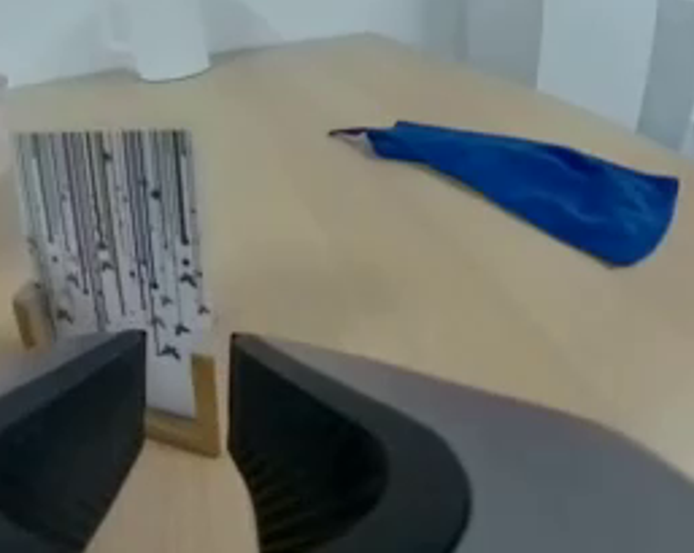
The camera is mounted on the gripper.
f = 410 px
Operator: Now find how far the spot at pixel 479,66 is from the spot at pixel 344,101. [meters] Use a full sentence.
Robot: A string stretched from the spot at pixel 344,101 to the spot at pixel 479,66 would measure 0.694 meters.
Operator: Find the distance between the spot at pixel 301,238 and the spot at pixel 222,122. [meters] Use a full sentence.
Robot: Measured point to point, the spot at pixel 301,238 and the spot at pixel 222,122 are 0.251 meters apart.
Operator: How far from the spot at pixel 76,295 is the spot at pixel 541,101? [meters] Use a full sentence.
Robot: The spot at pixel 76,295 lies at a distance from the spot at pixel 541,101 of about 0.579 meters.
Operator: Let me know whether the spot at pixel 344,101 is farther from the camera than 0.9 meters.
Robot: No
